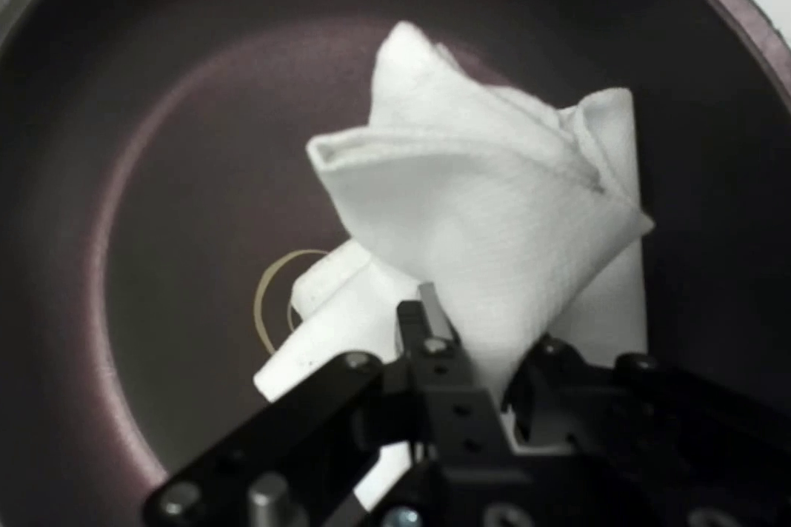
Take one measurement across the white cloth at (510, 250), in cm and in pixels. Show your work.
True size ≈ 9.2 cm
Edges: (337, 211), (640, 280)
Apparent size = √((640 − 337)² + (280 − 211)²) = 311 px
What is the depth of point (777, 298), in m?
0.139
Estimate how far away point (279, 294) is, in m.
0.230
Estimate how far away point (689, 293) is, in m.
0.165
